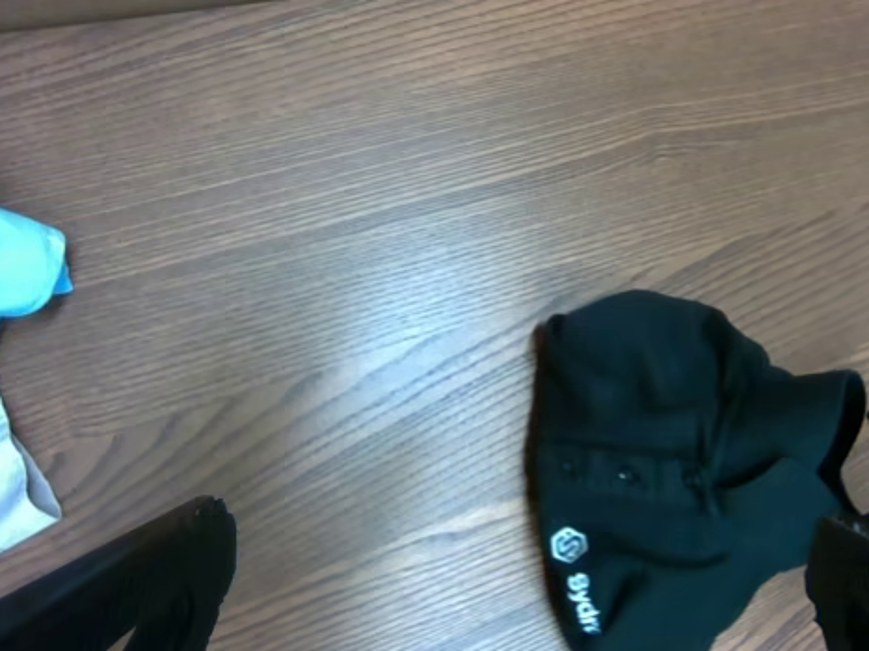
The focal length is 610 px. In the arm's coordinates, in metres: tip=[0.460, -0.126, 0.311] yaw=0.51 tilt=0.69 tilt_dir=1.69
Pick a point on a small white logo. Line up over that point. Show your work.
Small white logo: at (570, 542)
Going straight down, the gripper lands at: (376, 446)
Gap right in the image ≈ 0.125 m
Gap up in the image ≈ -0.062 m
Image right, in the arm's axes = (cos(yaw), sin(yaw)) = (cos(0.51), sin(0.51)) = (0.873, 0.488)
Image up, in the arm's axes = (-sin(yaw), cos(yaw)) = (-0.488, 0.873)
Move = gap right × image right + gap up × image up = 0.125 × (0.873, 0.488) + (-0.062) × (-0.488, 0.873) = (0.139, 0.007) m
Target = tip + move = (0.460, -0.126) + (0.139, 0.007) = (0.599, -0.119) m
Length of the move = √(0.139² + 0.007²) = 0.139 m
Already lined up (within 0.02 m)? 0.139 ≥ 0.02, so no
